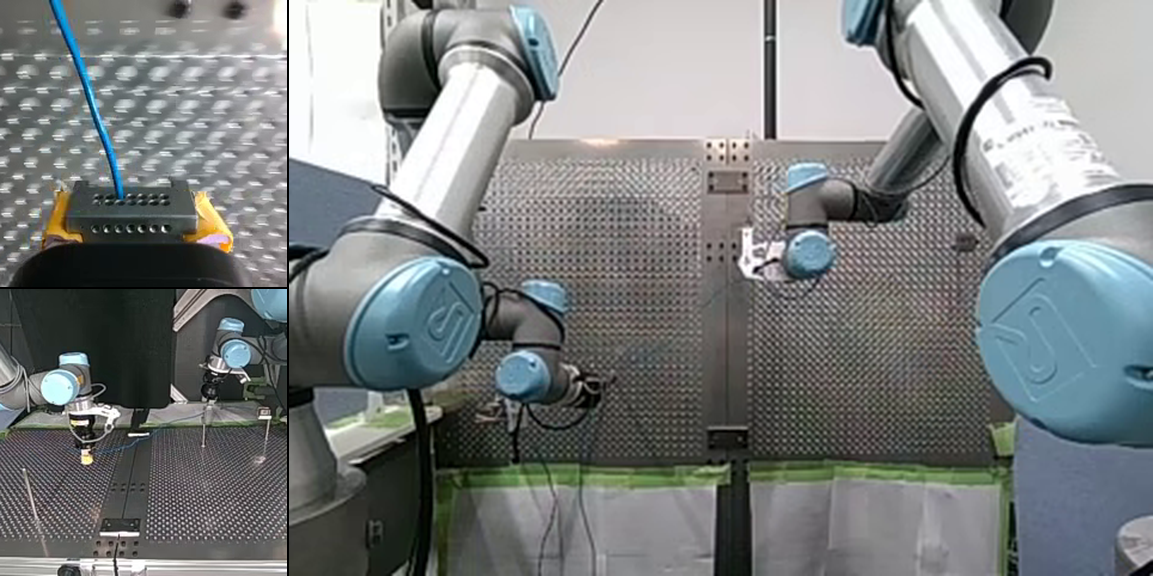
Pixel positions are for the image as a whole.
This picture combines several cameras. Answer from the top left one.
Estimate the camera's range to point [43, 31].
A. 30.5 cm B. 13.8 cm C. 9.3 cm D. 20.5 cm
D. 20.5 cm
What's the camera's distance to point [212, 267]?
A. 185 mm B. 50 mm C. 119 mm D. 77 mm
D. 77 mm
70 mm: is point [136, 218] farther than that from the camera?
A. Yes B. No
A. Yes
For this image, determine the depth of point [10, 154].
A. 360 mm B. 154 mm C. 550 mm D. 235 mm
D. 235 mm
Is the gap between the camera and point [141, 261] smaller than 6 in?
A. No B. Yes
B. Yes
